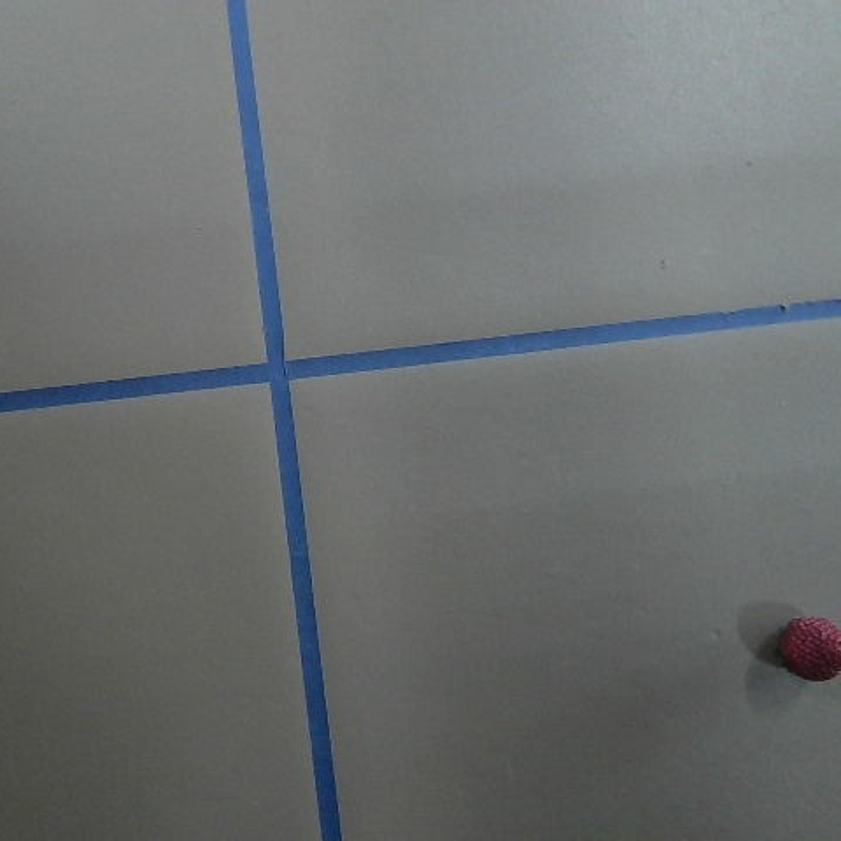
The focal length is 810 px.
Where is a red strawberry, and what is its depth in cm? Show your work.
Pixel: (813, 645)
Edges: (814, 617), (814, 680)
Size in pixels = 680 - 617 = 63 px
Real size: about 3.0 cm
Distance = focal length * real size / size in pixels = 810 * 3.0 / 63 = 38.6 cm
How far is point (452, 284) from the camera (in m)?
0.42
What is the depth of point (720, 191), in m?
0.43
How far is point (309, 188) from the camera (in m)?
0.42
